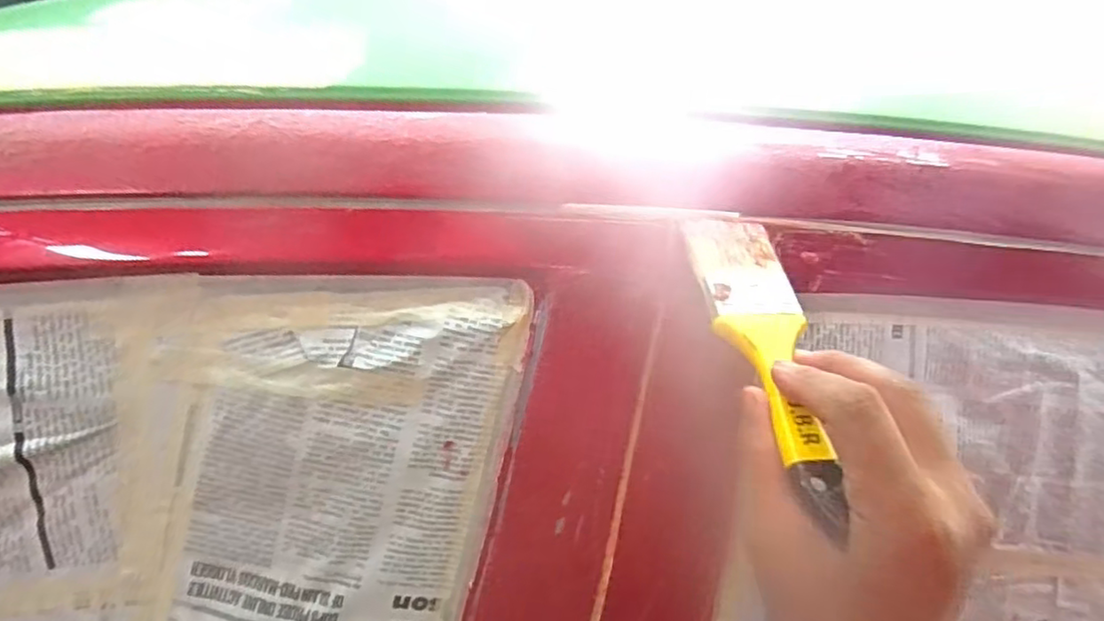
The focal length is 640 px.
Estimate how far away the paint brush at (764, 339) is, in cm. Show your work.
Edges: (694, 221), (845, 542)
Physical size across the line of sight: about 16.5 cm
Size in the image = sqrt((845 - 694)^2 + (542 - 221)^2) = 355 px
Distance from the camera = focal length * physical size / size in the image = 640 * 16.5 / 355 = 29.7 cm
